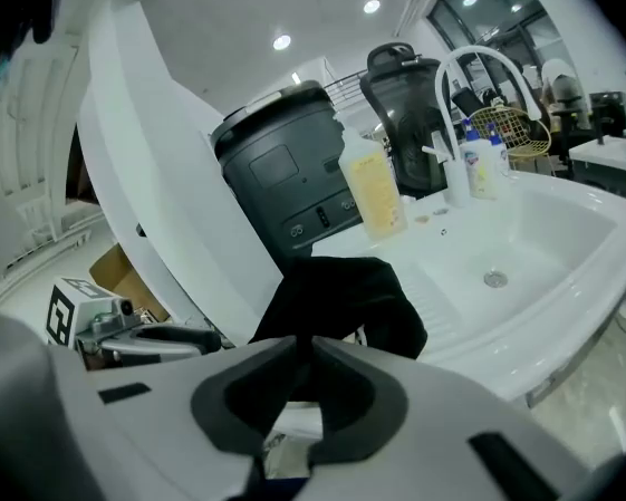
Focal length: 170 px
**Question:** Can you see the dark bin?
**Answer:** yes

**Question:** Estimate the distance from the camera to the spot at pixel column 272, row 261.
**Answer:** 25 in

